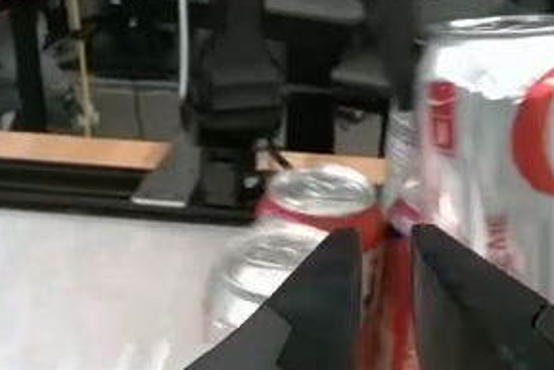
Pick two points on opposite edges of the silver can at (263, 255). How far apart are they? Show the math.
True size ≈ 5.4 cm
Edges: (205, 314), (296, 223)
Size in pixels = √((296 − 205)² + (314 − 223)²) = 129 px
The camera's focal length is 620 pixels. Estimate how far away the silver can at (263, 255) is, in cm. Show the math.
Distance from the camera = focal length × true size / size in pixels = 620 × 5.4 / 129 = 26.0 cm
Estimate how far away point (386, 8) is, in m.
0.216
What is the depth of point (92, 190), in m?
0.611
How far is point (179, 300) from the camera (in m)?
0.487
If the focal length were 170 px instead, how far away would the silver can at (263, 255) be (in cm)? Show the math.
Distance from the camera = focal length × true size / size in pixels = 170 × 5.4 / 129 = 7.1 cm
